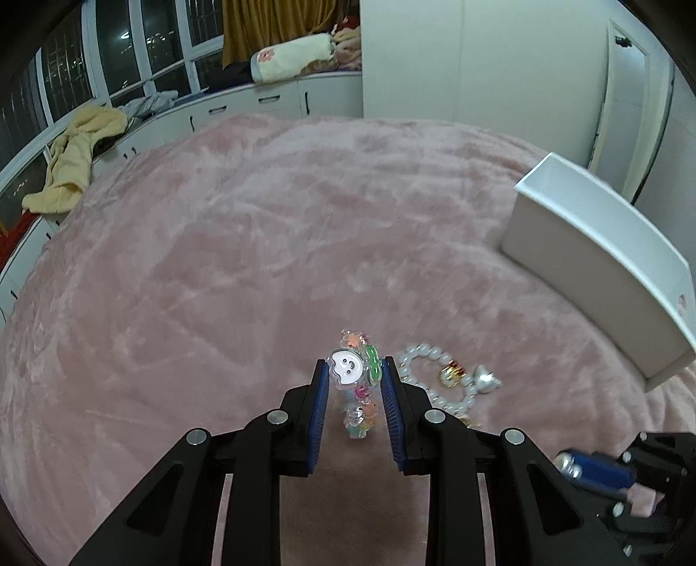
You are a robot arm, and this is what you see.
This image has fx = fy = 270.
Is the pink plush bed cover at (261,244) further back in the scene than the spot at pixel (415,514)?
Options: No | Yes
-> Yes
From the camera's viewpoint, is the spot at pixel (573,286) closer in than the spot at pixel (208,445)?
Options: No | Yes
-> No
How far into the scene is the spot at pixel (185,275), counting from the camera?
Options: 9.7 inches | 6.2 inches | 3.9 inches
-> 9.7 inches
